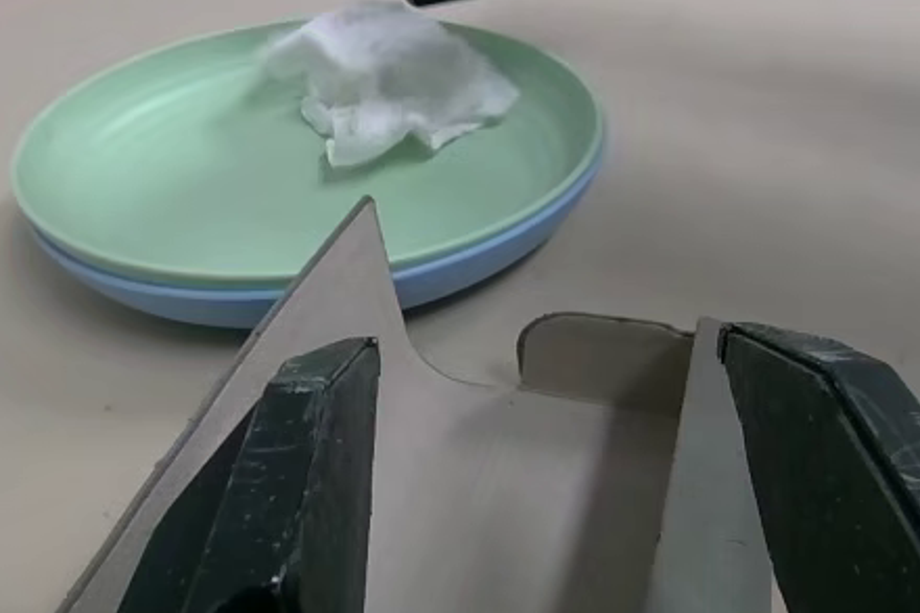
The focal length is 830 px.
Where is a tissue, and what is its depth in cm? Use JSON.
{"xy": [387, 74], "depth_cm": 30.7}
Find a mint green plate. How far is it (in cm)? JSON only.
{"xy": [178, 170], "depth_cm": 30.0}
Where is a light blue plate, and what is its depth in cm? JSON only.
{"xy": [423, 283], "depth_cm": 21.9}
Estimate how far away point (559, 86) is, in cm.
29.5
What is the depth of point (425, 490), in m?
0.182
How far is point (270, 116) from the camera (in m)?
0.329
